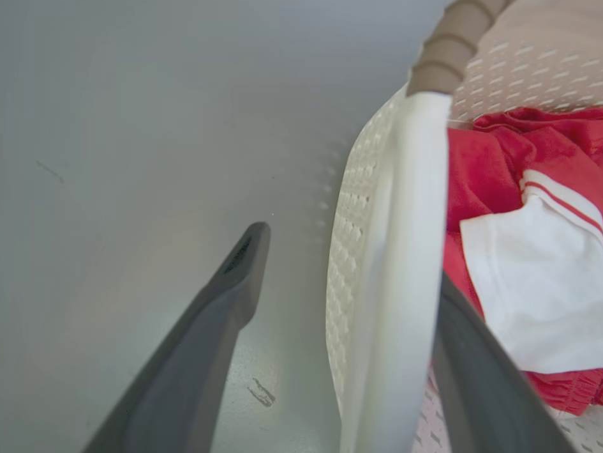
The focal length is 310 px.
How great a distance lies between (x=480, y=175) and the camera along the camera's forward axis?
0.153 metres

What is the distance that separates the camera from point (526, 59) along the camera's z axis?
12.8cm

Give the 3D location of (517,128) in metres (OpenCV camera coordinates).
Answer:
(0.123, -0.055, 0.166)

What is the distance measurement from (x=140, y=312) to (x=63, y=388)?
7.1 cm

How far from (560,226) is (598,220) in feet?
0.079

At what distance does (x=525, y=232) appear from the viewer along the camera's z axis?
14.5 centimetres

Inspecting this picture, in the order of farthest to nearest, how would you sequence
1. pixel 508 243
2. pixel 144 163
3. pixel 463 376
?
pixel 144 163, pixel 508 243, pixel 463 376

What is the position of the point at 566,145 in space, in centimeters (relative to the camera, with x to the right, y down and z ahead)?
(14.1, -4.3, 15.4)

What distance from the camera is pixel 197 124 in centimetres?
20.6

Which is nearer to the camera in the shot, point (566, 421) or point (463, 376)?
point (463, 376)

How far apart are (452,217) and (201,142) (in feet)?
0.525

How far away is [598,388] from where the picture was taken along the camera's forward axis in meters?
0.177

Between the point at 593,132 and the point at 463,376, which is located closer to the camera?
the point at 463,376

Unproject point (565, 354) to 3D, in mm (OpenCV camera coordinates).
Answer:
(150, 73, 167)

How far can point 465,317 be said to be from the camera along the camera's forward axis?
7.1 centimetres

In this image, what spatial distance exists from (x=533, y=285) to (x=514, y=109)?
99 millimetres

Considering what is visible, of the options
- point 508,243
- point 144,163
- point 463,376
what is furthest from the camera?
point 144,163

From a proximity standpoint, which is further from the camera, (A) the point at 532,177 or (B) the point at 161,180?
(B) the point at 161,180

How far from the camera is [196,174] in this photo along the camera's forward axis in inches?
8.23

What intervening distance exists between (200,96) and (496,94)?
0.579ft

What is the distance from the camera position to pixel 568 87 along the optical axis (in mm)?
145

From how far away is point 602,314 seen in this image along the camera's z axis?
6.16 inches
